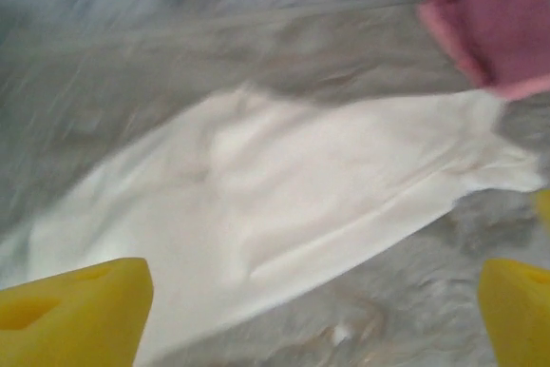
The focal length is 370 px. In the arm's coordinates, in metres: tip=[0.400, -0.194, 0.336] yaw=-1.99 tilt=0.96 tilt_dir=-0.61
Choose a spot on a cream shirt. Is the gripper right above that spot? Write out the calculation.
Cream shirt: at (285, 186)
Going straight down, the gripper lands at: (230, 320)
Gap right in the image ≈ 0.049 m
Gap up in the image ≈ 0.141 m
Image right, in the arm's axes = (cos(yaw), sin(yaw)) = (cos(-1.99), sin(-1.99)) = (-0.407, -0.913)
Image up, in the arm's axes = (-sin(yaw), cos(yaw)) = (0.913, -0.407)
Move = gap right * image right + gap up * image up = 0.049 * (-0.407, -0.913) + 0.141 * (0.913, -0.407) = (0.109, -0.102) m
Target = tip + move = (0.400, -0.194) + (0.109, -0.102) = (0.509, -0.296) m
Length of the move = sqrt(0.109^2 + (-0.102)^2) = 0.149 m
Lined up (within 0.02 m)? 0.149 >= 0.02, so no
